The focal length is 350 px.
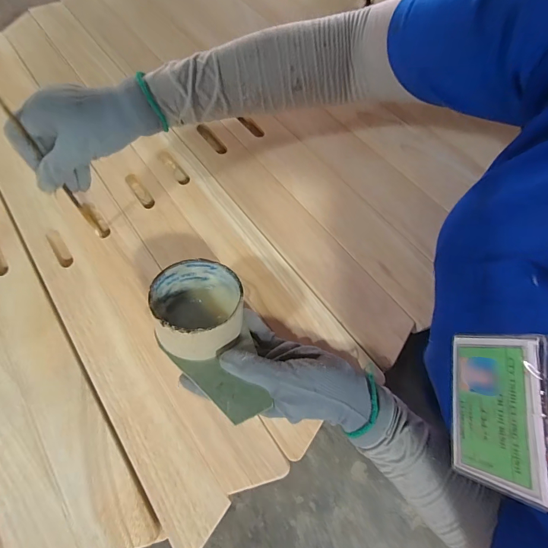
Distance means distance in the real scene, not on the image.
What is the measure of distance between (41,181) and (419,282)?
391 millimetres

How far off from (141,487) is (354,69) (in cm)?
42.4

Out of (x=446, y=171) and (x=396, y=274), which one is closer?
(x=396, y=274)

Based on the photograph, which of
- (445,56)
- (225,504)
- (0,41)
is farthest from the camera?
(0,41)

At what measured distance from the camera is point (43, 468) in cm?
31.8

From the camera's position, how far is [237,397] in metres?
0.29

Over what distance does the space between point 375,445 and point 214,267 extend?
0.21 meters

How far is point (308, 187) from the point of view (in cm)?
42.6

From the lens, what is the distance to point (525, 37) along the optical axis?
0.717 feet

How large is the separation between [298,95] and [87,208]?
281 millimetres

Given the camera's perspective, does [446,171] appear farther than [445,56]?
Yes

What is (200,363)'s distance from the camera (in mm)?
311

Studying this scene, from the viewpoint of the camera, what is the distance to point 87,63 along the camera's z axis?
50.7 centimetres

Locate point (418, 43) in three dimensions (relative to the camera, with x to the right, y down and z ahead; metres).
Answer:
(0.106, -0.168, 0.265)

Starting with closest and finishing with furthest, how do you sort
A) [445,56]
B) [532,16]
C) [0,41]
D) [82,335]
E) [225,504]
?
[532,16] < [445,56] < [225,504] < [82,335] < [0,41]

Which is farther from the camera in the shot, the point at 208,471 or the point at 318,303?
the point at 318,303

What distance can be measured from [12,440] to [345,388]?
0.32 metres

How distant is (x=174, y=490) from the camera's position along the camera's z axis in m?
0.31

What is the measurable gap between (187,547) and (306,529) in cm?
105.2

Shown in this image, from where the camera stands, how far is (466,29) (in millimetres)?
242

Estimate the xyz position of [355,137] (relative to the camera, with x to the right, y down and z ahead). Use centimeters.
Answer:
(10.2, -17.2, 45.2)

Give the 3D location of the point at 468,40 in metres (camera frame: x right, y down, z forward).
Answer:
(0.130, -0.156, 0.244)

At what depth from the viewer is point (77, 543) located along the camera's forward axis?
0.969 feet
